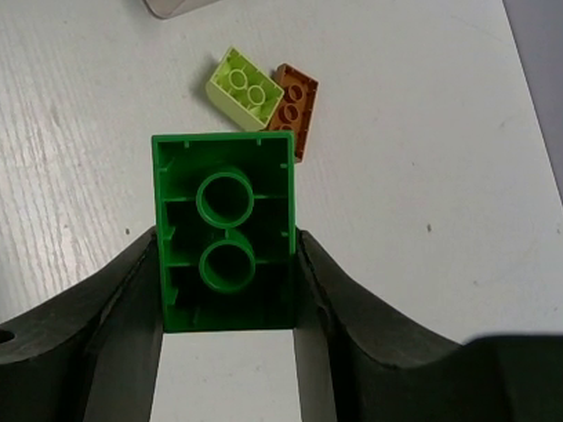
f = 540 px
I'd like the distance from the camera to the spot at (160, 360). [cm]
31.4 cm
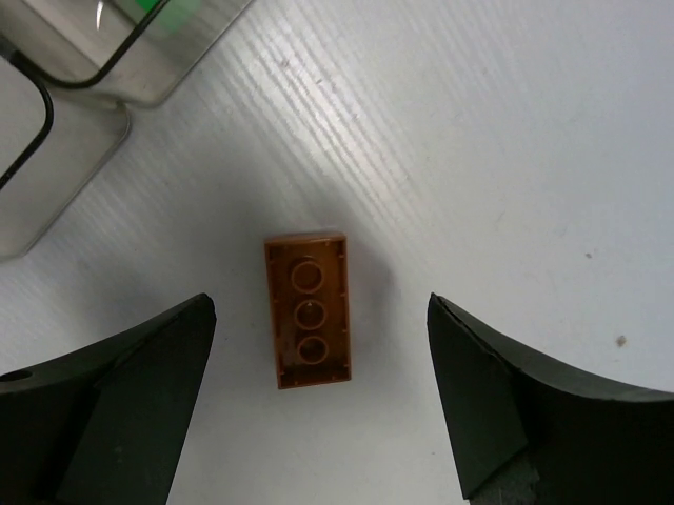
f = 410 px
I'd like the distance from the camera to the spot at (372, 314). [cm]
18.6 cm
